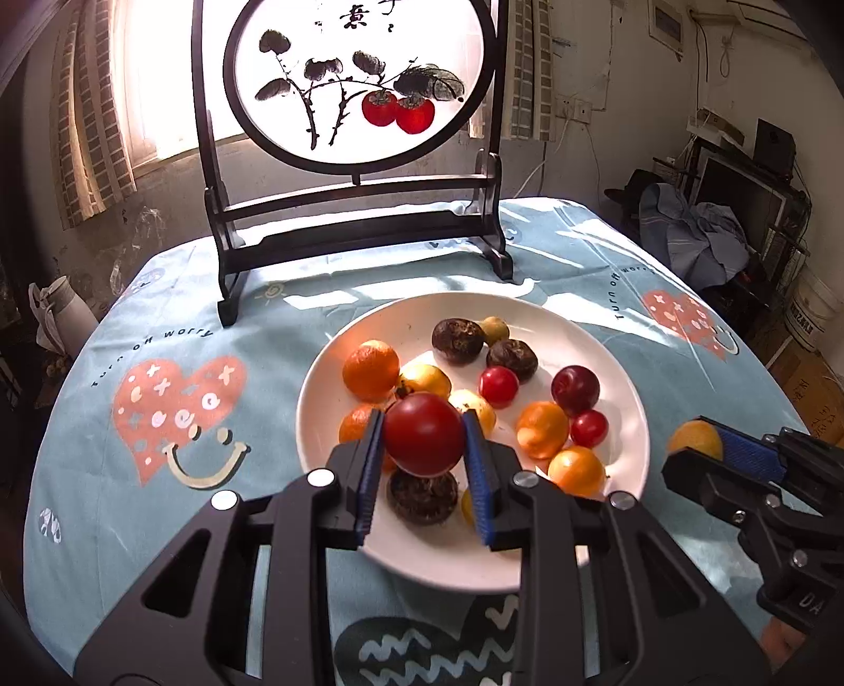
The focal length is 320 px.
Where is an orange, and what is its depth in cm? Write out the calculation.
Pixel: (370, 370)
Opposite edges: (351, 392), (393, 349)
Span in the image = √((393 − 351)² + (392 − 349)²) = 60 px
Real span ≈ 4.3 cm
Depth = focal length × real span ÷ span in the image = 320 × 4.3 ÷ 60 = 22.9 cm
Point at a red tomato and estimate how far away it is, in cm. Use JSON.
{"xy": [423, 429], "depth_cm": 10.7}
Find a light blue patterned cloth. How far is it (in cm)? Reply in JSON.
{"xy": [552, 248], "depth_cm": 44.0}
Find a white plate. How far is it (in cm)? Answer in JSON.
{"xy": [447, 555], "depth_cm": 15.4}
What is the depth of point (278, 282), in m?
0.374
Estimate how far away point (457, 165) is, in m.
0.950
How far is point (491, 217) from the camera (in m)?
0.393
